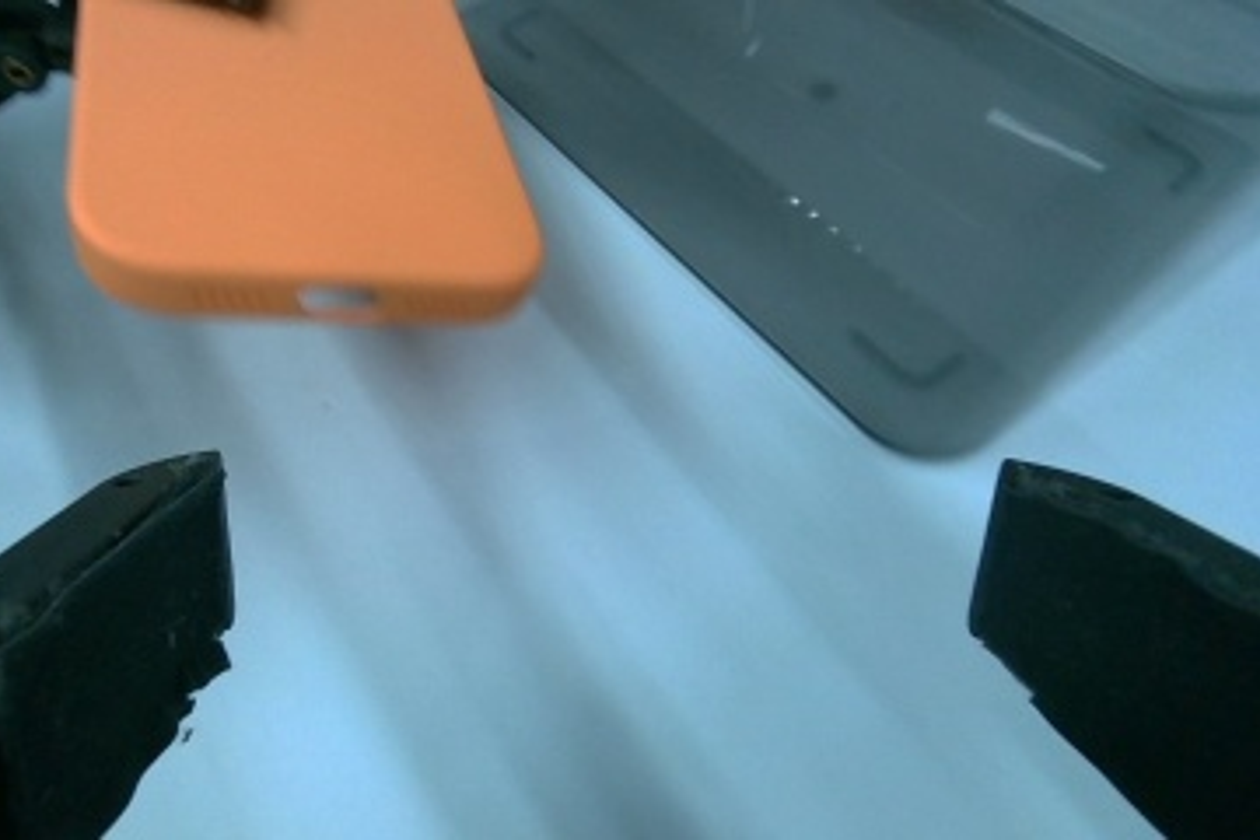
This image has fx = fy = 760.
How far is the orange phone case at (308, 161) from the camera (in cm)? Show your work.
Actual size ≈ 7.2 cm
Opposite edges: (71, 161), (512, 161)
Size in the image = 512 - 71 = 441 px
Distance = focal length · actual size / size in the image = 760 · 7.2 / 441 = 12.4 cm
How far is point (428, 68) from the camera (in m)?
0.147
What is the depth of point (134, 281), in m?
0.114
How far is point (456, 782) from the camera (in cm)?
15.0
